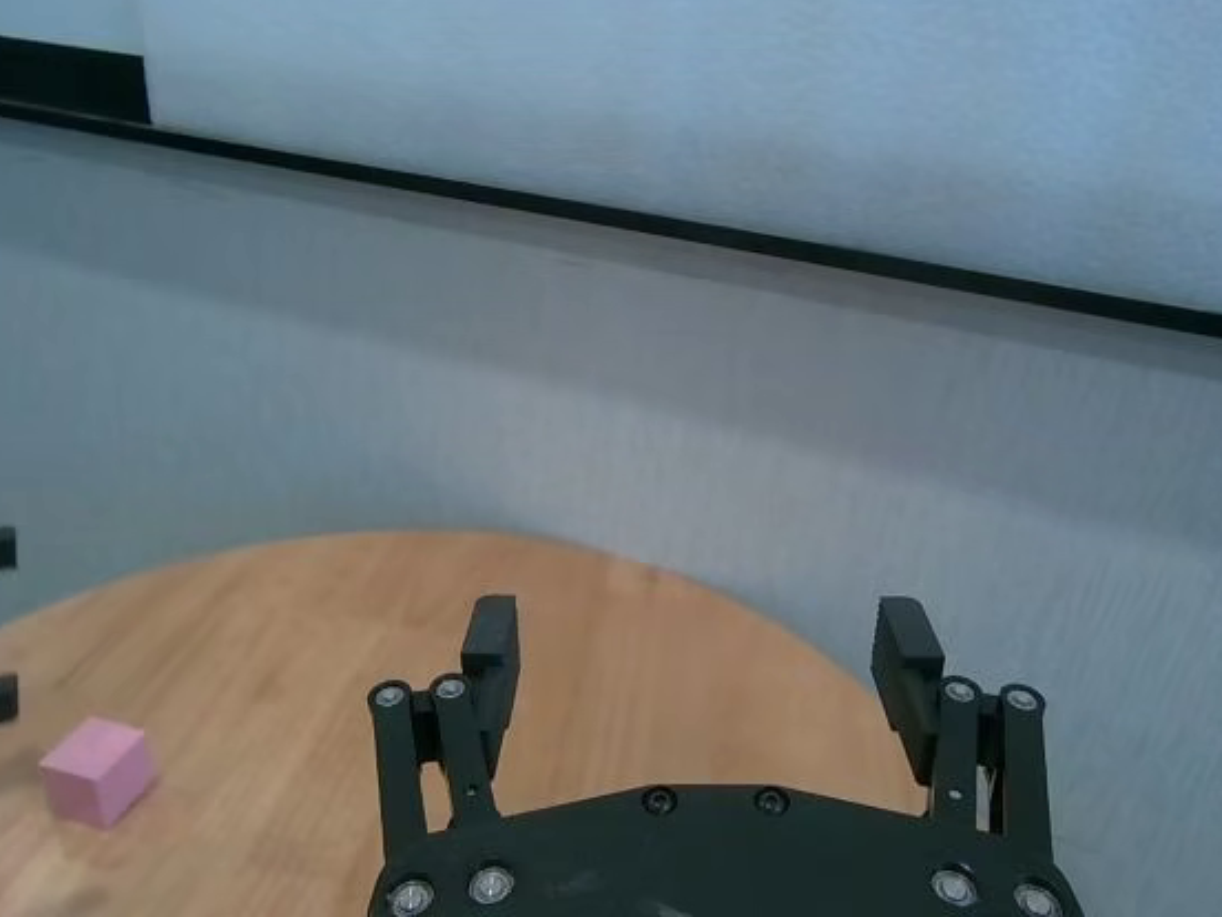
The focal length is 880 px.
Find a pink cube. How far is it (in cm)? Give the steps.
Position in the image: (96, 774)
Edge pixels: (65, 738), (132, 806)
Size in pixels = √((132 − 65)² + (806 − 738)²) = 95 px
Actual size ≈ 4.3 cm
Distance = focal length × actual size / size in pixels = 880 × 4.3 / 95 = 39.8 cm
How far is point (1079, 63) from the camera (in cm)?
39.6
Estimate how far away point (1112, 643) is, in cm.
50.6
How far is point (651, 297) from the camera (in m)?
0.538
